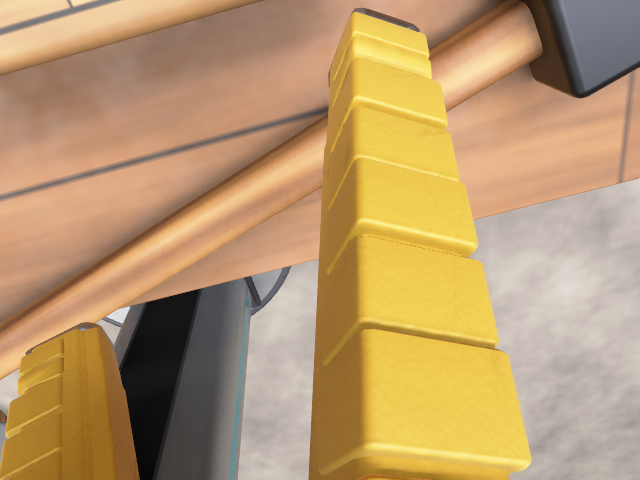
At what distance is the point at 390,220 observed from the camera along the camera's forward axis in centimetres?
5.6

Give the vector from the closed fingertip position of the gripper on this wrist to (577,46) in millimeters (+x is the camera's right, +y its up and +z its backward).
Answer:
(127, 103, -68)

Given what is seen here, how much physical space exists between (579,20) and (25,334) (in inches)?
14.03

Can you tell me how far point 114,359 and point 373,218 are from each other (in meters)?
0.113

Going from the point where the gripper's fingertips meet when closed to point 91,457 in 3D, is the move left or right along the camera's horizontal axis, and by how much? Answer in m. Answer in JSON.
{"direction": "left", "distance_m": 0.039}

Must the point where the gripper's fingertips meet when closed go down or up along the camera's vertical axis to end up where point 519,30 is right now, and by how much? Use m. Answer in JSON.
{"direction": "up", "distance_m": 0.117}

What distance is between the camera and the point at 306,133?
252 millimetres

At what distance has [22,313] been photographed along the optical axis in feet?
0.983

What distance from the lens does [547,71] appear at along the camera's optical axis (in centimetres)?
23.7

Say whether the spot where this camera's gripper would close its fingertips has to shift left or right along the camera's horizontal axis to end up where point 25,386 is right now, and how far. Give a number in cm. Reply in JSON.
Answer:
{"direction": "left", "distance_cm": 6.8}

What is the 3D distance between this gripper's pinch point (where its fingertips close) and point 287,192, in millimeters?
124

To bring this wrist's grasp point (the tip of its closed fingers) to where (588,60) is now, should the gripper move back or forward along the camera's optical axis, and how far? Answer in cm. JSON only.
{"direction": "forward", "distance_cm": 7.2}

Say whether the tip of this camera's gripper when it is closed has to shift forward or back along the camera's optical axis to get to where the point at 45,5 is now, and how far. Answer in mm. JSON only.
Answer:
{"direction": "forward", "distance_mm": 35}

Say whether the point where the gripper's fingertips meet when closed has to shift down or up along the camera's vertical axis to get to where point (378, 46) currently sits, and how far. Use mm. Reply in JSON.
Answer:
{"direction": "up", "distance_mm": 51}

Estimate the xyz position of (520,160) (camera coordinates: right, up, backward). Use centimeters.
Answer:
(12.8, 5.1, -29.1)

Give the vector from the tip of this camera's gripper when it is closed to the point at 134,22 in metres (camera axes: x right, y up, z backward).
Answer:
(-0.065, 0.101, -0.041)

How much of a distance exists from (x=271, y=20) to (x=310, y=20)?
0.020m

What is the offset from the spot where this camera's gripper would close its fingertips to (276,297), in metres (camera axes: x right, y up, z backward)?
(-0.125, -0.162, -1.254)

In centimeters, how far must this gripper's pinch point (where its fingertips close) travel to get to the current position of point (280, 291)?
125.7

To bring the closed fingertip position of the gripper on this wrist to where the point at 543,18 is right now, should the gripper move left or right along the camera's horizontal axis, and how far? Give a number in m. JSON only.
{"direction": "right", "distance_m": 0.112}
